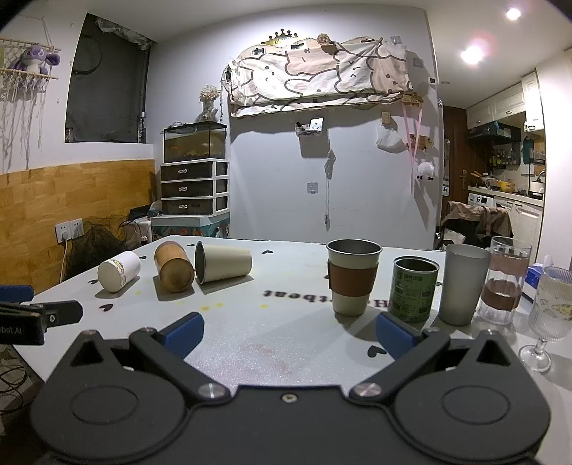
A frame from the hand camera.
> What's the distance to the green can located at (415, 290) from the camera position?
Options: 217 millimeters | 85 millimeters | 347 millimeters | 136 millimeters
347 millimeters
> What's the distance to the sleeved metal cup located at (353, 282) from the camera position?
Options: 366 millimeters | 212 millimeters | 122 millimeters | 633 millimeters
366 millimeters
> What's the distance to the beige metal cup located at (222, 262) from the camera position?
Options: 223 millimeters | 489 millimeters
489 millimeters
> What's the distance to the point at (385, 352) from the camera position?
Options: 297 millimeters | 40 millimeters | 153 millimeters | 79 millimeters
297 millimeters
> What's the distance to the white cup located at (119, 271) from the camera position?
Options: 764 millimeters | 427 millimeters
427 millimeters
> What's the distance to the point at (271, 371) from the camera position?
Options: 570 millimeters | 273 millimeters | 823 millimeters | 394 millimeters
273 millimeters
